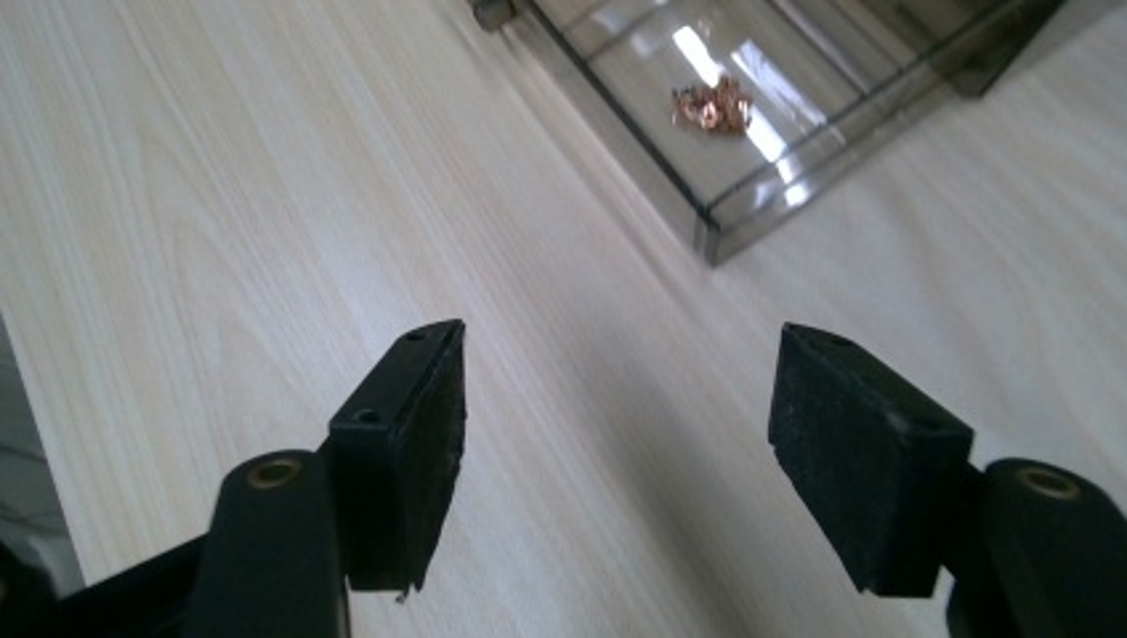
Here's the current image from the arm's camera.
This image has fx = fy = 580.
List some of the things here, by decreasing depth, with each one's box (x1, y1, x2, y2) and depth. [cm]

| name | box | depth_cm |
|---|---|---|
| copper metal piece | [672, 74, 752, 133] | 17.1 |
| clear plastic tray | [518, 0, 1061, 263] | 16.9 |

